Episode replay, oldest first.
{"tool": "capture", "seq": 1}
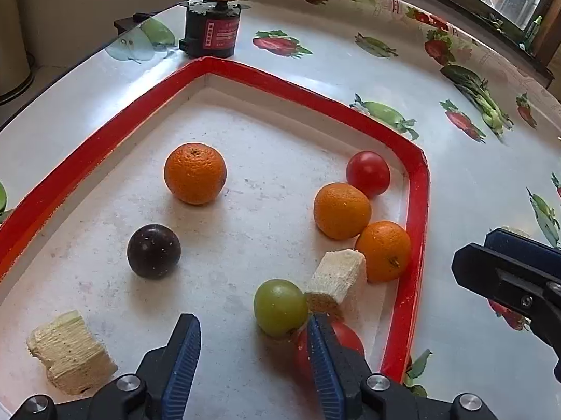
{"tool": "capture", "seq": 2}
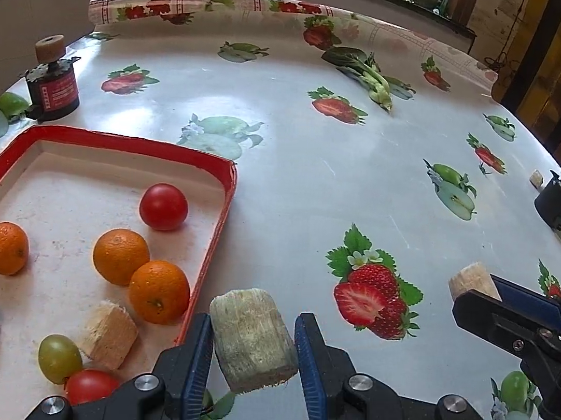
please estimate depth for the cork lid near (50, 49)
It's about 23 centimetres away.
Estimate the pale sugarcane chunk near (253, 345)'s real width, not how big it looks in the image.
roughly 3 centimetres
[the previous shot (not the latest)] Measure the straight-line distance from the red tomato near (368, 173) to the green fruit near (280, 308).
approx 12 centimetres
